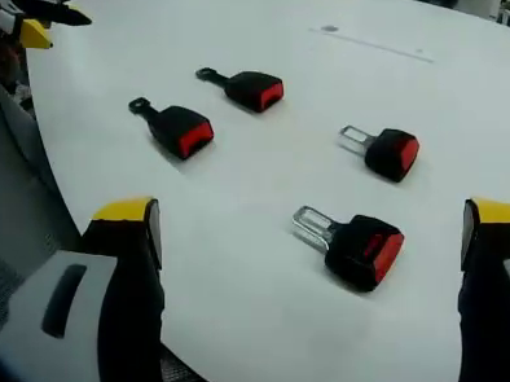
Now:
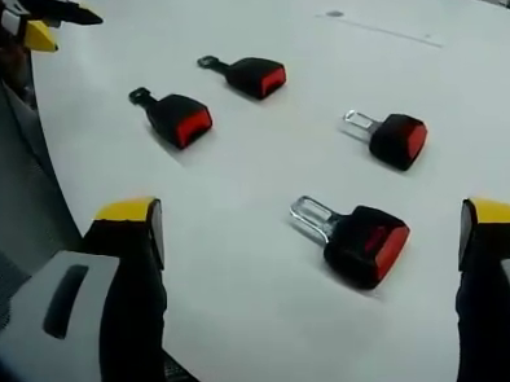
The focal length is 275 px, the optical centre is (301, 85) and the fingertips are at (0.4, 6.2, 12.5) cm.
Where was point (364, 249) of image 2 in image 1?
[362, 254]
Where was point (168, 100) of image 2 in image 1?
[170, 111]
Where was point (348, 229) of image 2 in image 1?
[347, 237]
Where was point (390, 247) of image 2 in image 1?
[386, 253]
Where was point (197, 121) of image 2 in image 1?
[199, 133]
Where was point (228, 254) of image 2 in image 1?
[231, 261]
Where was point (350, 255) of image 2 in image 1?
[350, 260]
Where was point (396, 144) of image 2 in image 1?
[390, 157]
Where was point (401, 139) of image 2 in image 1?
[395, 152]
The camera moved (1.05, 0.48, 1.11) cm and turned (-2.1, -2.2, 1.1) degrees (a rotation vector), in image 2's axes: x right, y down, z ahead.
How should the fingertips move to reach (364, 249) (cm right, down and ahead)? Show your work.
Same point in image 1: (362, 254)
Lens distortion: too large to triangulate
Depth ~ 14.7 cm
Right of the camera ~ 4.0 cm
Down from the camera ~ 10.3 cm
Offset = (right, down, depth) - fingertips = (4.0, 10.3, 14.7) - (0.4, 6.2, 12.5) = (3.6, 4.1, 2.2) cm
Between the fingers? no
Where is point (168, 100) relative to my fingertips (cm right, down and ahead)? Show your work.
Same point in image 1: (170, 111)
Lens distortion: significant, but it mostly cancels in the depth
Corrected for the turn = (170, 111) rotated by (2.1, 2.2, -1.1) degrees = (183, 103)
Disparity in x = 183 - 168 = 15 px
Pixels from centre = 183 - 301 = -118 px
Depth = (focal length * move right - pixels from centre * move ahead) / disparity = (275 * 1.05 - (-118) * 1.11) / 15 = (288.75 - (-130.98)) / 15 = 419.73 / 15 = 28.0 cm
Right of the camera ~ -14.8 cm
Down from the camera ~ 1.7 cm
Offset = (right, down, depth) - fingertips = (-14.8, 1.7, 28.0) - (0.4, 6.2, 12.5) = (-15.2, -4.5, 15.5) cm
Between the fingers? no
